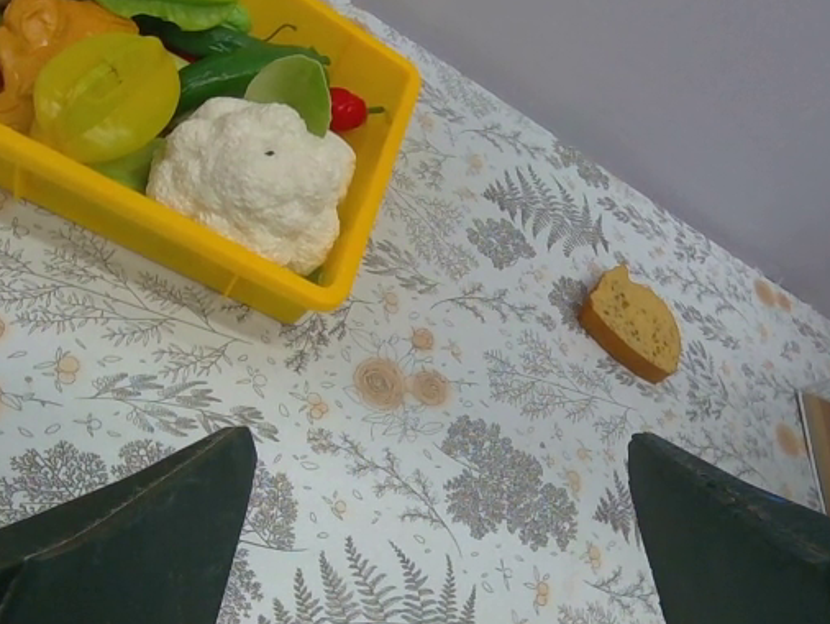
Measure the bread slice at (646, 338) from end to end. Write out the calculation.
Real size ≈ 11.0 cm
Edges: (596, 288), (677, 369)
Size in the image = √((677 - 596)² + (369 - 288)²) = 115 px
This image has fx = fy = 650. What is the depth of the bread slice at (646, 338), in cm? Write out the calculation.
Distance from the camera = focal length · real size / size in the image = 650 · 11.0 / 115 = 62.2 cm
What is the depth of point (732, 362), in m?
0.702
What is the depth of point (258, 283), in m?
0.370
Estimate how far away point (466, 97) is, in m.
0.630
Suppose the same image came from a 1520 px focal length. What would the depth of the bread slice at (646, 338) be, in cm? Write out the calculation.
Distance from the camera = focal length · real size / size in the image = 1520 · 11.0 / 115 = 145.4 cm
